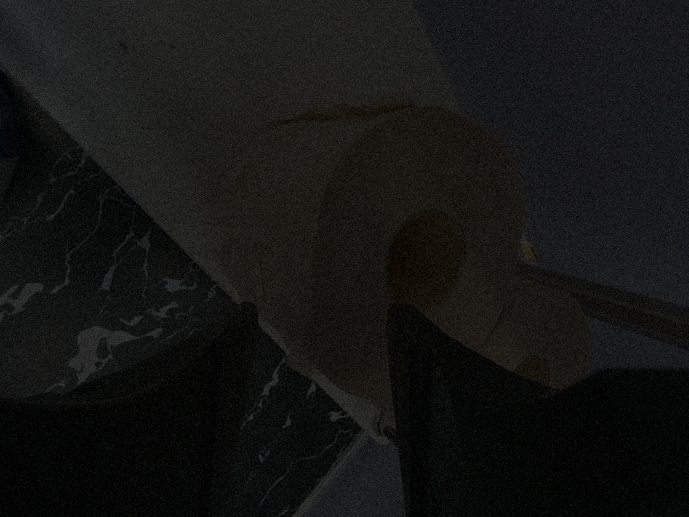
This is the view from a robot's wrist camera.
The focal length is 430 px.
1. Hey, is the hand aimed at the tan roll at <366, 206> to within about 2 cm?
No
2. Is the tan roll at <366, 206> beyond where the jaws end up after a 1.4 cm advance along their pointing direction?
Yes
